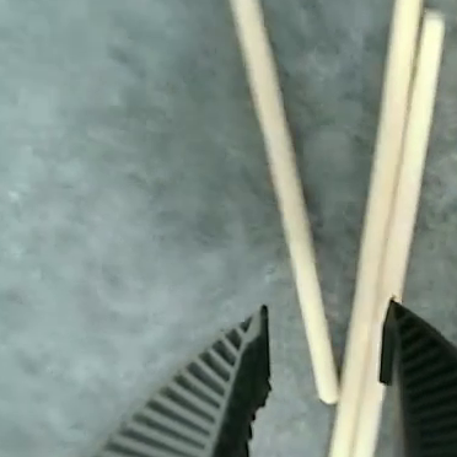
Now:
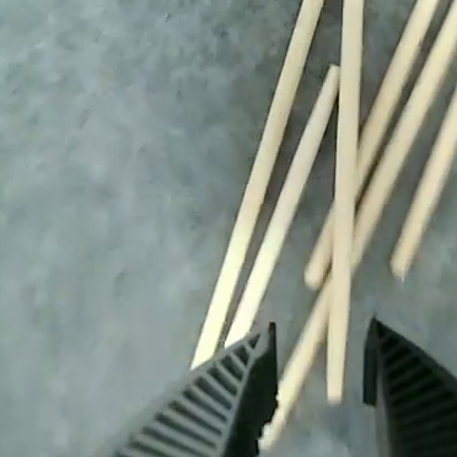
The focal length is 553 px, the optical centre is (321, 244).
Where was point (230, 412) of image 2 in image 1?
on the gripper
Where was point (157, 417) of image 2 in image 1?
on the gripper
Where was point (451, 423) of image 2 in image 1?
on the gripper
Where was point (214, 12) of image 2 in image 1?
out of view
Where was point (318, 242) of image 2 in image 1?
out of view
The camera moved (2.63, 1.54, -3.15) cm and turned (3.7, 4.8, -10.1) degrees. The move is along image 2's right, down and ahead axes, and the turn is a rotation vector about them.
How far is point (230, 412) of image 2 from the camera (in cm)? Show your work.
Same point in image 1: it moves with the camera, so can't triangulate
Depth by eye ≈ 9.4 cm
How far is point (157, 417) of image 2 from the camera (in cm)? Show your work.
Same point in image 1: it moves with the camera, so can't triangulate
Depth by eye ≈ 9.3 cm
